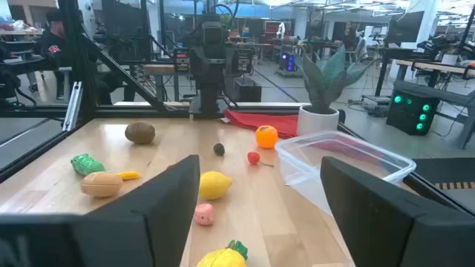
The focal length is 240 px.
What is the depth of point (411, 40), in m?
3.388
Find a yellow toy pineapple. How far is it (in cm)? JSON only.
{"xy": [230, 256], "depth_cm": 23.8}
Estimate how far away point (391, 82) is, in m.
3.776
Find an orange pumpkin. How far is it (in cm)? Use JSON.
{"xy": [266, 133], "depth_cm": 55.1}
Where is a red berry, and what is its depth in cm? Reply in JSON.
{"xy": [253, 156], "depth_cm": 48.7}
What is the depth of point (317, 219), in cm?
34.8
